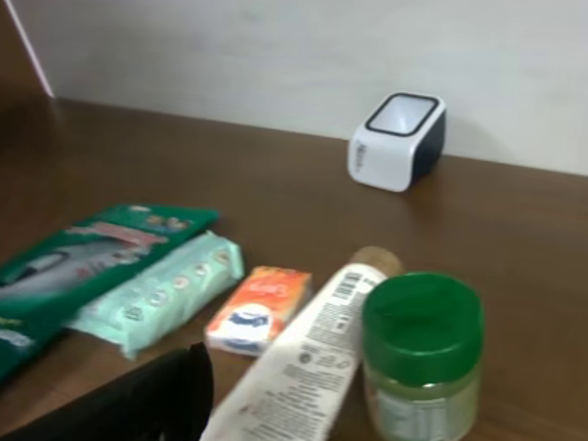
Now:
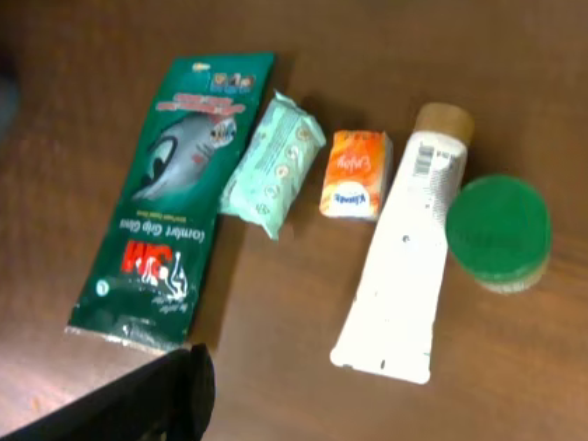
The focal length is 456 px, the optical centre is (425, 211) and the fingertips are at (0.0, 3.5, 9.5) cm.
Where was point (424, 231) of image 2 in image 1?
[331, 350]
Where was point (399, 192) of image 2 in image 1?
[312, 310]
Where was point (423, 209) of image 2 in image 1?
[336, 327]
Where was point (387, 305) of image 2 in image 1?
[253, 430]
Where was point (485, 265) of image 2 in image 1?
[405, 344]
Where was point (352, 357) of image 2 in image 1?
out of view
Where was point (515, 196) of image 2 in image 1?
[448, 285]
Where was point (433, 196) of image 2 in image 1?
[350, 316]
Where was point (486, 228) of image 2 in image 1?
[412, 310]
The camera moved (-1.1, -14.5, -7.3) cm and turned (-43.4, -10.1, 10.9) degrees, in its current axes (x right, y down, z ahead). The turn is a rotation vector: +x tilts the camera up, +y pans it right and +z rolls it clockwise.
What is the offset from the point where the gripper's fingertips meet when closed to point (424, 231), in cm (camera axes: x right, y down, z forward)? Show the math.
In image 1: (331, 350)
Lens distortion: small
Without the rotation = (331, 350) rotated by (43.4, 10.1, -10.9) degrees = (407, -5)
Parallax in y = -5 - 231 = -236 px
Pixels from centre = -5 - 211 = -216 px
Depth = (focal length * move down - pixels from centre * move ahead) / parallax = (456 * (-14.5) - (-216) * (-7.3)) / (-236) = (-6612 - 1576.8) / (-236) = -8188.8 / (-236) = 34.7 cm
Right of the camera = (x - centre x) * depth / focal length = (424 - 425) * 34.7 / 456 = -0.1 cm
Down from the camera = (y - centre y) * depth / focal length = (231 - 211) * 34.7 / 456 = 1.5 cm
From the fingertips = (right, down, depth) - fingertips = (-0.1, 1.5, 34.7) - (0.0, 3.5, 9.5) = (-0.1, -2.0, 25.2) cm
If I closed now, would that point be between the fingertips? no
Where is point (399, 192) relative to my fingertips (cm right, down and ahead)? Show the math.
In image 1: (312, 310)
Lens distortion: small
Without the rotation = (312, 310) rotated by (43.4, 10.1, -10.9) degrees = (375, -46)
Parallax in y = -46 - 192 = -238 px
Pixels from centre = -46 - 211 = -257 px
Depth = (focal length * move down - pixels from centre * move ahead) / parallax = (456 * (-14.5) - (-257) * (-7.3)) / (-238) = (-6612 - 1876.1) / (-238) = -8488.1 / (-238) = 35.7 cm
Right of the camera = (x - centre x) * depth / focal length = (399 - 425) * 35.7 / 456 = -2.0 cm
Down from the camera = (y - centre y) * depth / focal length = (192 - 211) * 35.7 / 456 = -1.5 cm
From the fingertips = (right, down, depth) - fingertips = (-2.0, -1.5, 35.7) - (0.0, 3.5, 9.5) = (-2.0, -5.0, 26.2) cm
If I closed now, would that point be between the fingertips? no
